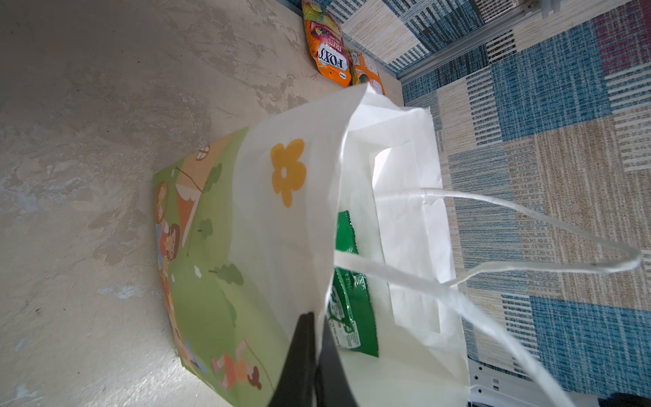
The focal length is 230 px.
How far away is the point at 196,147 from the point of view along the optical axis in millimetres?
312

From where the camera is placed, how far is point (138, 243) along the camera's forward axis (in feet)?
0.841

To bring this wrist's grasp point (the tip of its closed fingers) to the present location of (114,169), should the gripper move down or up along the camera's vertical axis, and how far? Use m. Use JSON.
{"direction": "up", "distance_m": 0.079}

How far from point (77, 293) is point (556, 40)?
3.307 feet

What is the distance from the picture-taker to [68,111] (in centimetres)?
23.2

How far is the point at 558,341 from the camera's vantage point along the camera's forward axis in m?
0.579

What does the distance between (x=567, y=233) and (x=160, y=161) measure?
0.873 m

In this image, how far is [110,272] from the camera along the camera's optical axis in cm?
23.8

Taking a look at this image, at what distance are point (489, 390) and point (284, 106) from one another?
0.586 meters

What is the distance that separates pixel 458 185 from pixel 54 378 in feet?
2.954

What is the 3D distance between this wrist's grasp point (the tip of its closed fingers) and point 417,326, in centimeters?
17.3

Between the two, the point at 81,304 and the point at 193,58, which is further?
the point at 193,58

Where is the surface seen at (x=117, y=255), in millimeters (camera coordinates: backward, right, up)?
(-244, -209, -59)

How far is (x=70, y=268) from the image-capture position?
0.720 ft

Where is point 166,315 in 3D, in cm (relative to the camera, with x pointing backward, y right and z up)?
(-26.5, -17.1, -12.9)

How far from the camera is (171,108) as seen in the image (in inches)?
11.70

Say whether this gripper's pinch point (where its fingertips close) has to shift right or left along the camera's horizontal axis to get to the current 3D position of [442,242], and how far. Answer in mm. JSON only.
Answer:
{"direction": "right", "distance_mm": 116}

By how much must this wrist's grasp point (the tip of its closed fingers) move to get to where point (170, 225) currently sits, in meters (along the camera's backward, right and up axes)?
(-0.112, -0.128, 0.027)

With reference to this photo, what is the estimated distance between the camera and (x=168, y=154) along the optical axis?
288 millimetres

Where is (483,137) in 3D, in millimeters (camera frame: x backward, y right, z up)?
(-678, 511, 167)

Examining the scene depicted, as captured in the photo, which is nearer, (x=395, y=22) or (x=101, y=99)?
(x=101, y=99)

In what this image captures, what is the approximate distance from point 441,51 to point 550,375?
0.907 metres

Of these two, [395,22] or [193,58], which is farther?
[395,22]

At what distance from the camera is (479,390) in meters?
0.393

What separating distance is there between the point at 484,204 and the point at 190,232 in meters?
0.798

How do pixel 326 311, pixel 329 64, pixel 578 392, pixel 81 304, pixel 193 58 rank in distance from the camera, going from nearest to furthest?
1. pixel 326 311
2. pixel 81 304
3. pixel 193 58
4. pixel 329 64
5. pixel 578 392

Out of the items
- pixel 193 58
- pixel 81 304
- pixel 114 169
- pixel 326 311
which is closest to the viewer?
pixel 326 311
